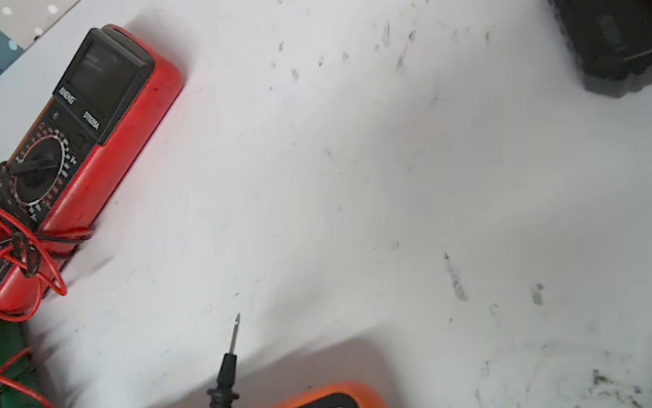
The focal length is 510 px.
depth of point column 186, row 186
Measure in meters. Estimated at 0.319 m.
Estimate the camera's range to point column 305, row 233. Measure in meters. The camera is 0.268 m from point column 305, row 233.
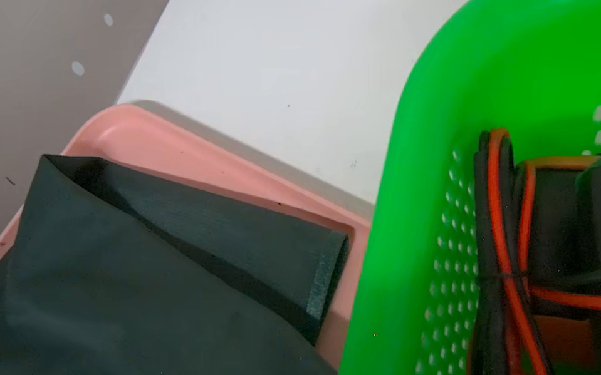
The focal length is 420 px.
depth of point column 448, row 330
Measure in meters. Estimated at 0.121 m.
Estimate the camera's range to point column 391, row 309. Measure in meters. The camera is 0.107 m from point column 391, row 309.
